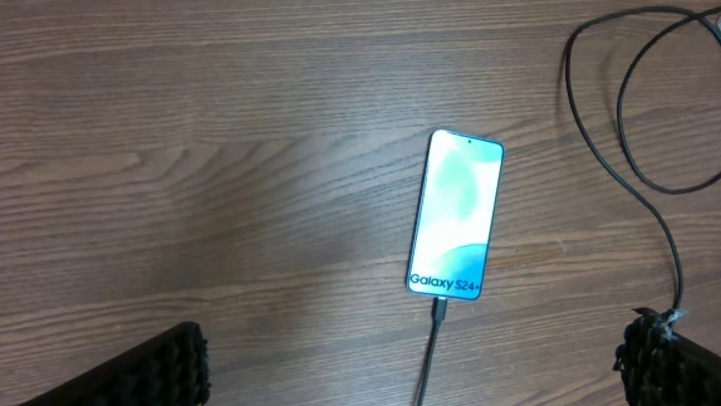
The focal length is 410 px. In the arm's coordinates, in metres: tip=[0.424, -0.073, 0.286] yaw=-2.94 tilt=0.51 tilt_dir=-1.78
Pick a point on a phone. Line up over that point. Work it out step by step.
Phone: at (465, 156)
Where the gripper would land: (332, 240)
Error right in the image ≈ 0.126 m
Error up in the image ≈ 0.080 m
Image right, in the arm's axes = (cos(yaw), sin(yaw)) = (cos(-2.94), sin(-2.94)) = (-0.980, -0.200)
Image up, in the arm's axes = (-sin(yaw), cos(yaw)) = (0.200, -0.980)
Move = error right * image right + error up * image up = 0.126 * (-0.980, -0.200) + 0.080 * (0.200, -0.980) = (-0.107, -0.104) m
Goal = tip + move = (0.424, -0.073) + (-0.107, -0.104) = (0.317, -0.177) m
Length of the move = sqrt((-0.107)^2 + (-0.104)^2) = 0.149 m
Lined up already (within 0.02 m)? 0.149 >= 0.02, so no
